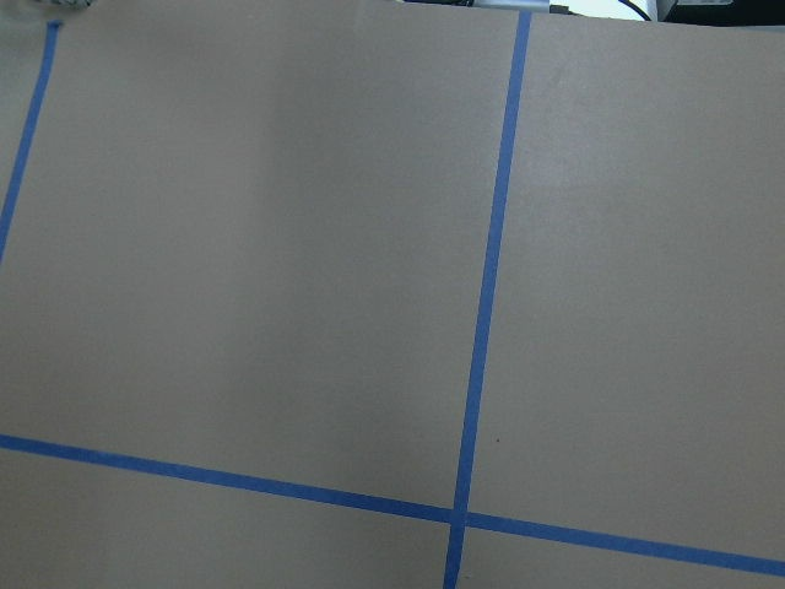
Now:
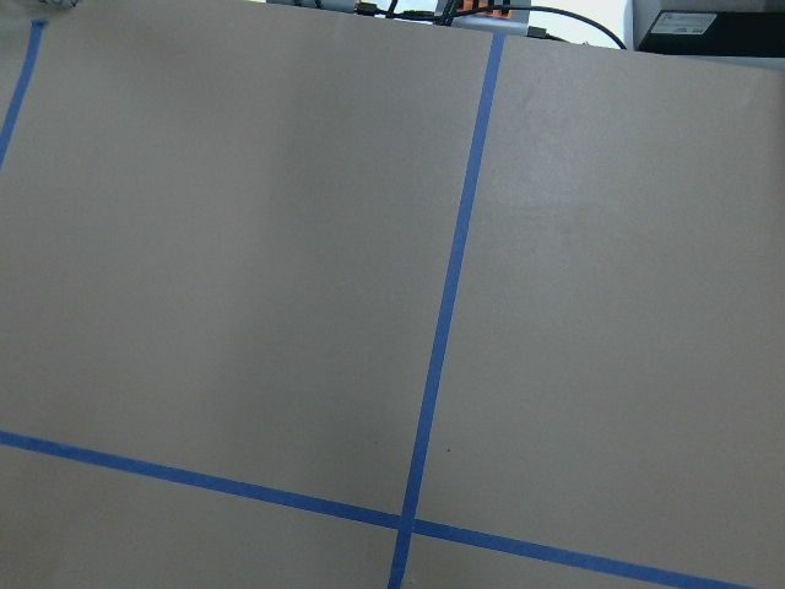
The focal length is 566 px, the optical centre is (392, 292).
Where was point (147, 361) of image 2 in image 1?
[183, 363]
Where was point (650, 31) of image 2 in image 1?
[676, 3]
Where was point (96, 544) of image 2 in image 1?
[141, 552]
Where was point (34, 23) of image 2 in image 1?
[50, 25]
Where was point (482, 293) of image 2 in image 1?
[523, 278]
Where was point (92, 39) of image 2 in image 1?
[108, 39]
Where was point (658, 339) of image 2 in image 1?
[707, 316]
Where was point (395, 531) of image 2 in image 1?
[447, 525]
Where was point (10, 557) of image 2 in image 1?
[54, 570]
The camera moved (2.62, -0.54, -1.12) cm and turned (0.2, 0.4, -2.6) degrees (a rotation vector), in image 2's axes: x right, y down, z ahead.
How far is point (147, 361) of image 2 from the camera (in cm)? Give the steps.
Match in image 1: (183, 363)
Lens distortion: small
Without the rotation = (183, 363) rotated by (-0.2, -0.4, 2.6) degrees = (175, 356)
Disparity in x = 175 - 147 = 28 px
Pixels from centre = 175 - 392 = -217 px
Depth = (focal length * move right - pixels from centre * move ahead) / disparity = (566 * 2.62 - (-217) * (-1.12)) / 28 = (1482.92 - 243.04) / 28 = 1239.88 / 28 = 44.3 cm
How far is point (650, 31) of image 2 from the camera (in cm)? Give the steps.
Match in image 1: (676, 3)
Lens distortion: small
Without the rotation = (676, 3) rotated by (-0.2, -0.4, 2.6) degrees = (683, 20)
Disparity in x = 683 - 650 = 33 px
Pixels from centre = 683 - 392 = 291 px
Depth = (focal length * move right - pixels from centre * move ahead) / disparity = (566 * 2.62 - 291 * (-1.12)) / 33 = (1482.92 - (-325.92)) / 33 = 1808.84 / 33 = 54.8 cm
